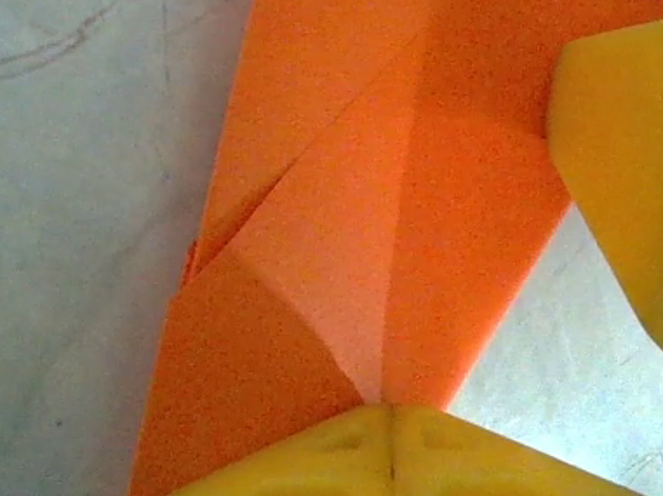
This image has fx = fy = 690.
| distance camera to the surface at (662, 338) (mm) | 65 |
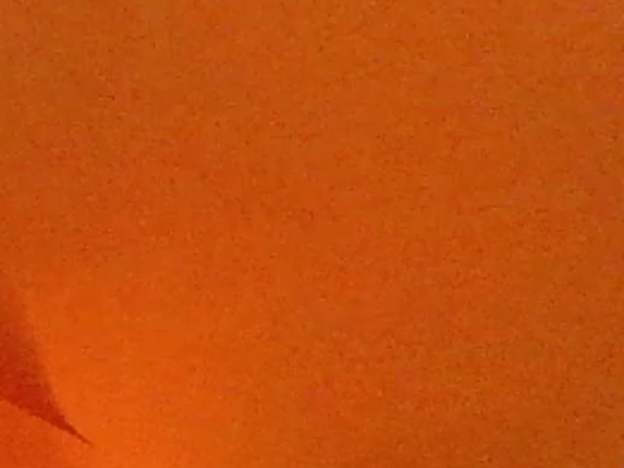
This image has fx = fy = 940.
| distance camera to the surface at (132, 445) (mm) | 91 |
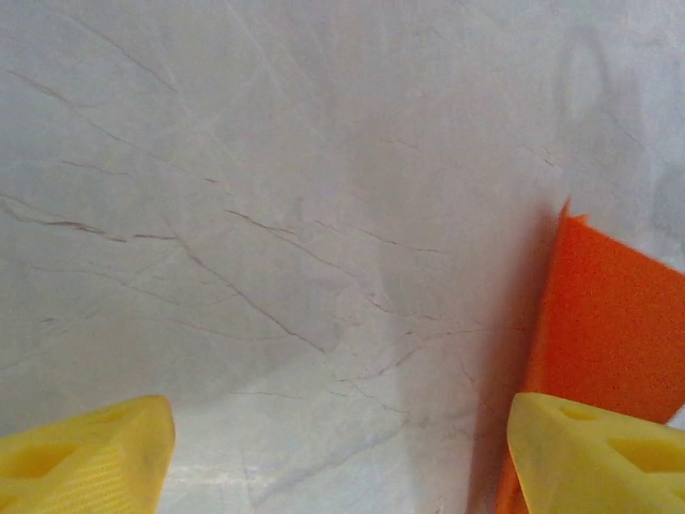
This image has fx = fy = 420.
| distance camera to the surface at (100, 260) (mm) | 99 |
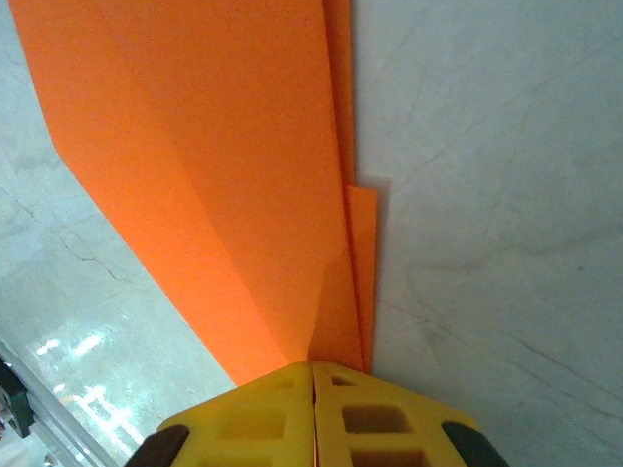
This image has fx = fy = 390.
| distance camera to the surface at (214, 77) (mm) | 72 |
